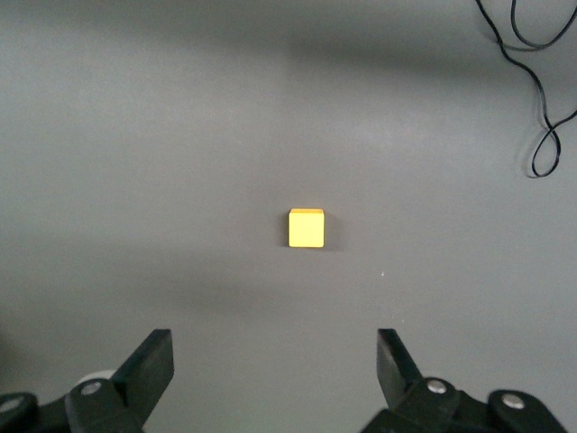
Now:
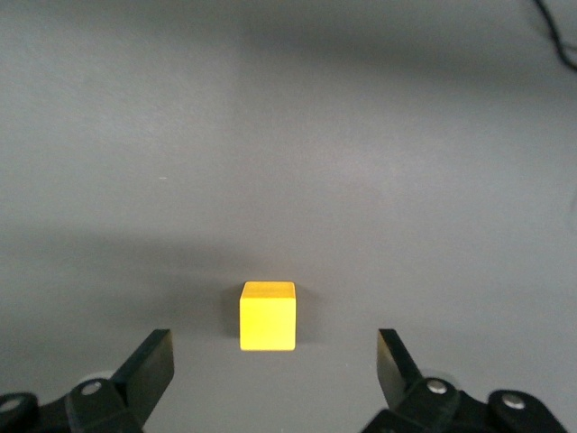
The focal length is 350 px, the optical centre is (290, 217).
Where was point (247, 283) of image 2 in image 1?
[292, 209]
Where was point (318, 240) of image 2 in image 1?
[338, 181]
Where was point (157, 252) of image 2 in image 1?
[235, 189]
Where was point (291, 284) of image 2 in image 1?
[321, 210]
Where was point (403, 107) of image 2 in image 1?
[394, 92]
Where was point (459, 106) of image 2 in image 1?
[433, 90]
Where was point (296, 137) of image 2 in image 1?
[323, 114]
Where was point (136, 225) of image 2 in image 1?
[222, 172]
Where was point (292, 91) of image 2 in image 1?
[321, 84]
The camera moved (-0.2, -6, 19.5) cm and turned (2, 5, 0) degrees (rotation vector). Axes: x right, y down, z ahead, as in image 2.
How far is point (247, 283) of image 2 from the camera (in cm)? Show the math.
In image 1: (292, 209)
Lens distortion: small
Without the rotation = (292, 209) rotated by (-2, -5, 0) degrees = (261, 221)
Parallax in y = 221 - 283 = -62 px
Pixels from centre = 221 - 217 = 4 px
Depth = (focal length * move down - pixels from centre * move ahead) / parallax = (350 * (-6) - 4 * 19.5) / (-62) = (-2100 - 78) / (-62) = -2178 / (-62) = 35.1 cm
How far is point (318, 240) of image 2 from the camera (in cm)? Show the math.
In image 1: (338, 181)
Lens distortion: small
Without the rotation = (338, 181) rotated by (-2, -5, 0) degrees = (307, 194)
Parallax in y = 194 - 240 = -46 px
Pixels from centre = 194 - 217 = -23 px
Depth = (focal length * move down - pixels from centre * move ahead) / parallax = (350 * (-6) - (-23) * 19.5) / (-46) = (-2100 - (-448.5)) / (-46) = -1651.5 / (-46) = 35.9 cm
